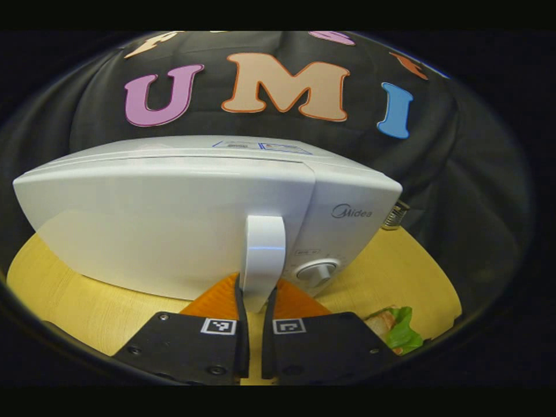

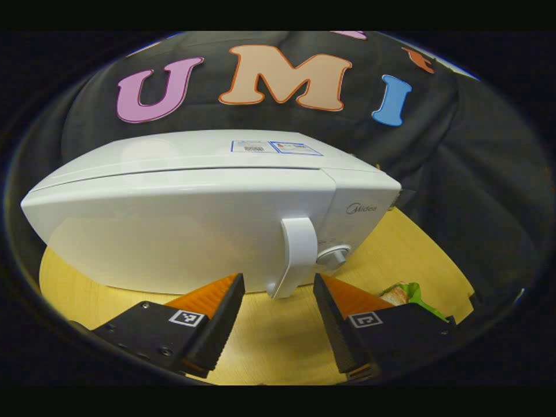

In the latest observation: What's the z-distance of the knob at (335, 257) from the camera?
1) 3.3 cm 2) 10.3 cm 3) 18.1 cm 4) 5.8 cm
3
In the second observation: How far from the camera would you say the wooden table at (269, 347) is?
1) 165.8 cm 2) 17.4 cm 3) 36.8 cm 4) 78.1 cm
2
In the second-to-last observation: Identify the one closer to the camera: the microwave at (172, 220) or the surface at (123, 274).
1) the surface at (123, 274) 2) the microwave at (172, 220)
2
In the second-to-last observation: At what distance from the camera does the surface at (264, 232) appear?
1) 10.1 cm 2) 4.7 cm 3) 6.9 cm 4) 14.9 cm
1
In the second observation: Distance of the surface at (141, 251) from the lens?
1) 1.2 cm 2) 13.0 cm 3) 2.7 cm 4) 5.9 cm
2
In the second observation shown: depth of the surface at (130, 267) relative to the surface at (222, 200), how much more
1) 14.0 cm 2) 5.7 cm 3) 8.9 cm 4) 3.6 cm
4
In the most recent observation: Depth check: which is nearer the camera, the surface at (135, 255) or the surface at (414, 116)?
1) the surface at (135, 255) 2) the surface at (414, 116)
1
